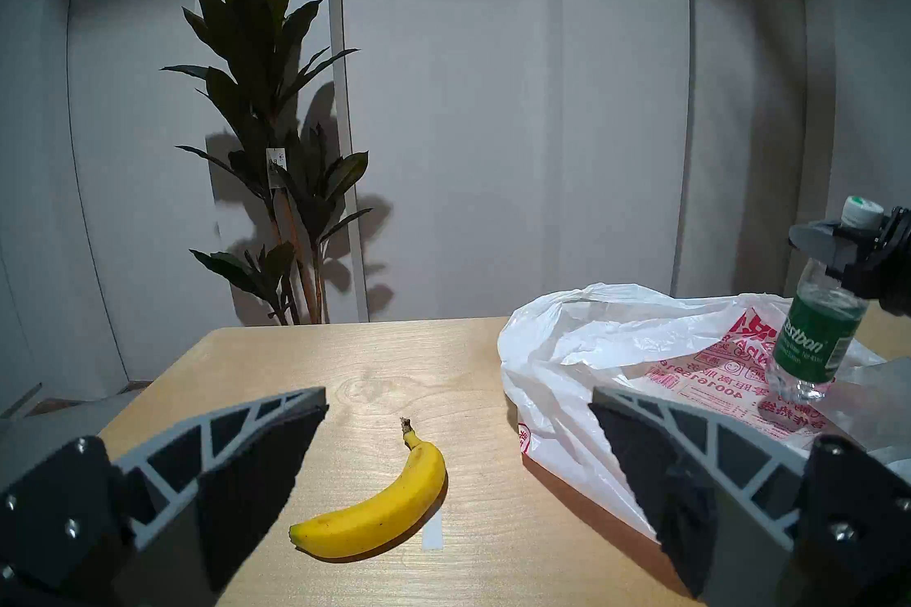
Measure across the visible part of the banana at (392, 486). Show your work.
Actual size ≈ 11.2 cm
Opposite edges: (319, 557), (434, 446)
Size in pixels = sqrt((434 - 319)^2 + (557 - 446)^2) = 160 px
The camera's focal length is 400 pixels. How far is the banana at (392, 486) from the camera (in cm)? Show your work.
Depth = focal length * actual size / size in pixels = 400 * 11.2 / 160 = 28.0 cm
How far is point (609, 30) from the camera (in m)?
1.334
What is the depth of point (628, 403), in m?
0.094
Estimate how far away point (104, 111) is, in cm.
142.7
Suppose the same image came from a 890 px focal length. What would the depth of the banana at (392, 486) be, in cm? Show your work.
Depth = focal length * actual size / size in pixels = 890 * 11.2 / 160 = 62.3 cm
